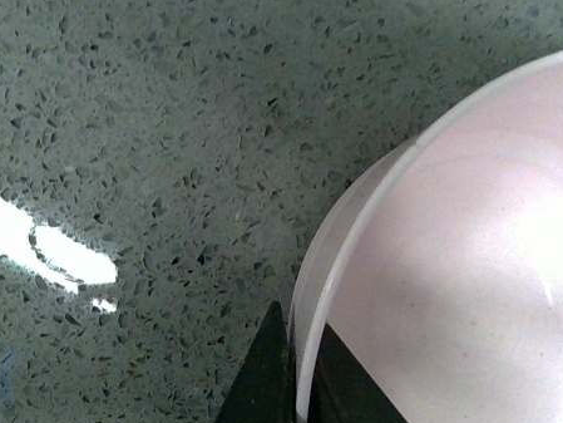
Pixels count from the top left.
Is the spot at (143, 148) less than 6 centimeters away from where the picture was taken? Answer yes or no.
No
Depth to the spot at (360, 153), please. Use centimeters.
About 12.0 centimeters from the camera.
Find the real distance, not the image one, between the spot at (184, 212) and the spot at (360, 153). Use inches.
Just about 1.7 inches.
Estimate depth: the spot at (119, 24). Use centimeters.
Its depth is about 10.6 centimeters.
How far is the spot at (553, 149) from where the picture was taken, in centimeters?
Approximately 12.5 centimeters.
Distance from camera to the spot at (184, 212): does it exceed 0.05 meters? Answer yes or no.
Yes
